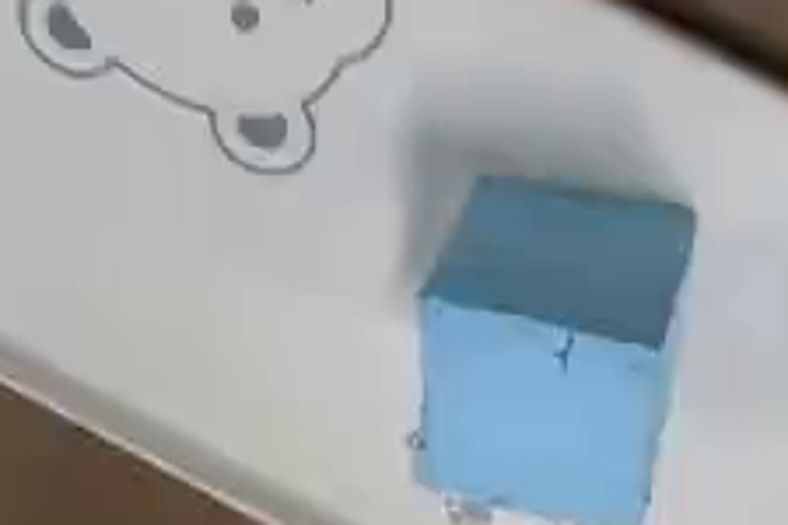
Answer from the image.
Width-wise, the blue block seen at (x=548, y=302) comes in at 2.3 in.
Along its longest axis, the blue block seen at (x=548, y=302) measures 3.3 in.
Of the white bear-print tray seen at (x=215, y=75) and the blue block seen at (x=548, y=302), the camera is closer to the blue block.
